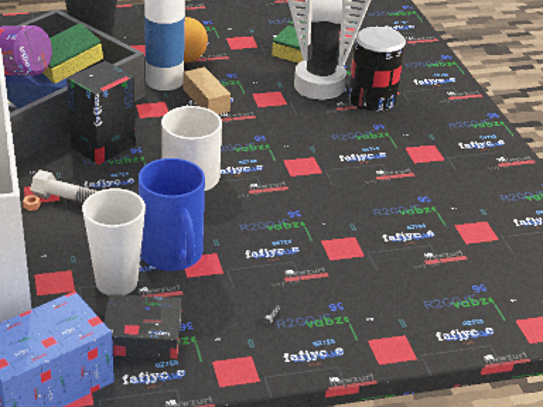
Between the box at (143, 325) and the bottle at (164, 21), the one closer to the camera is the box.
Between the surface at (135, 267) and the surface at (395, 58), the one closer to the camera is the surface at (135, 267).
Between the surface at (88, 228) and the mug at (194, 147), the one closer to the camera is the surface at (88, 228).
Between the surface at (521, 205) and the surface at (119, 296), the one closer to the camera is the surface at (119, 296).
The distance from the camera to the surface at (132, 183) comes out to 1.40 meters.
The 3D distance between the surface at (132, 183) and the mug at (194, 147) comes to 0.11 meters.
